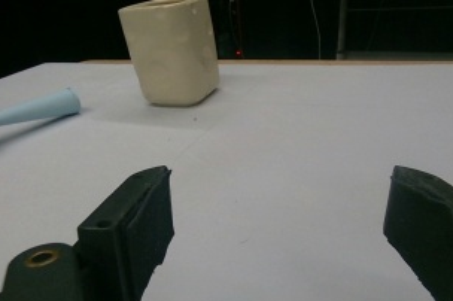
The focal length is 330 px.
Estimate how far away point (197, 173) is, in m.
0.260
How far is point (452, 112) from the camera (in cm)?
30.2
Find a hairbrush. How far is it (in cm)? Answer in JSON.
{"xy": [5, 115], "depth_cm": 34.5}
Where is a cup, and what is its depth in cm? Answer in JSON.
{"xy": [170, 51], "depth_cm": 34.0}
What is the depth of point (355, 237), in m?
0.187
